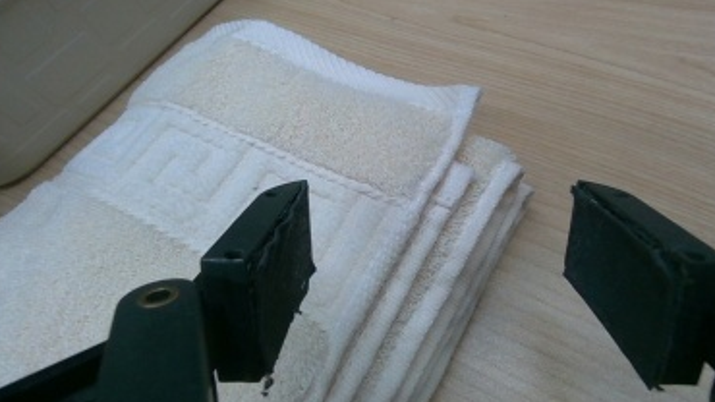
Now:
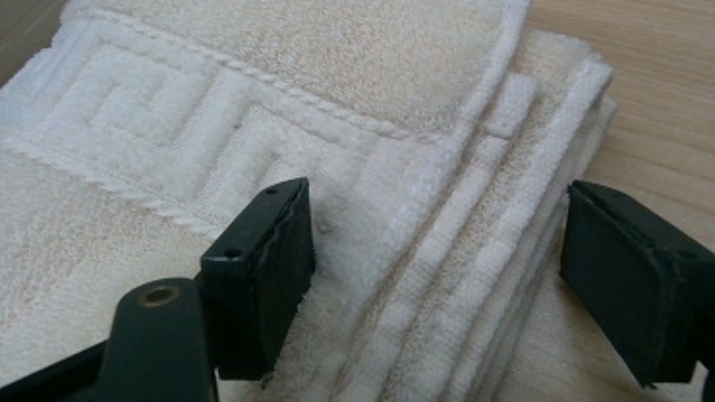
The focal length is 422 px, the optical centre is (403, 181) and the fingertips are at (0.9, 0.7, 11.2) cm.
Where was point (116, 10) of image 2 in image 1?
[182, 104]
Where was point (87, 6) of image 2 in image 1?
[160, 99]
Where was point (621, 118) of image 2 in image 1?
[542, 196]
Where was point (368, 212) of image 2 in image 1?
[350, 253]
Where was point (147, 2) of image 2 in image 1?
[204, 100]
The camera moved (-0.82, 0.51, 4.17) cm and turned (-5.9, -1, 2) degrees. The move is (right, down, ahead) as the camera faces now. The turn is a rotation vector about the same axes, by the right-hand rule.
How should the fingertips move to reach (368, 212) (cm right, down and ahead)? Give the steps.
In image 1: (350, 253)
Lens distortion: small, but there's too little parallax to triangulate reliably
Depth ≈ 8.7 cm
Right of the camera = (x − centre x) × depth ÷ focal length = (368 − 403) × 8.7 ÷ 422 = -0.7 cm
Down from the camera = (y − centre y) × depth ÷ focal length = (212 − 181) × 8.7 ÷ 422 = 0.6 cm
Offset = (right, down, depth) − fingertips = (-0.7, 0.6, 8.7) − (0.9, 0.7, 11.2) = (-1.6, -0.1, -2.5) cm
If I closed now, would that point be between the fingertips? yes
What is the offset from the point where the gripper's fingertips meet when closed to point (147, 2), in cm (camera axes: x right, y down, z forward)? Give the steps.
In image 1: (204, 100)
Lens distortion: small
Without the rotation = (204, 100) rotated by (5.9, 1, -2) degrees = (205, 62)
Shift in y = 62 − 2 = 60 px
Pixels from centre = 62 − 181 = -119 px
Depth = (focal length × move down − pixels from centre × move ahead) ÷ shift = (422 × 0.51 − (-119) × 4.17) ÷ 60 = (215.22 − (-496.23)) ÷ 60 = 711.45 ÷ 60 = 11.9 cm
Right of the camera = (x − centre x) × depth ÷ focal length = (147 − 403) × 11.9 ÷ 422 = -7.2 cm
Down from the camera = (y − centre y) × depth ÷ focal length = (2 − 181) × 11.9 ÷ 422 = -5.0 cm
Offset = (right, down, depth) − fingertips = (-7.2, -5.0, 11.9) − (0.9, 0.7, 11.2) = (-8.1, -5.7, 0.7) cm
If I closed now, would that point be between the fingertips? no
